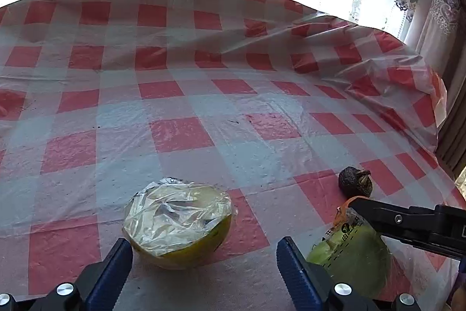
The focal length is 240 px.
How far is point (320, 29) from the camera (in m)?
0.43
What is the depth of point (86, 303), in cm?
6.6
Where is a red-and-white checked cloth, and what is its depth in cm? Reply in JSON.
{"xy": [36, 114], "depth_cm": 24.0}
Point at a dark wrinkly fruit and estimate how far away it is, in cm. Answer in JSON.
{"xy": [355, 181], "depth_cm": 19.0}
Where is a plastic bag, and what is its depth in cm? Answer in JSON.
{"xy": [175, 222], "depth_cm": 12.2}
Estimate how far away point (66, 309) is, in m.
0.06
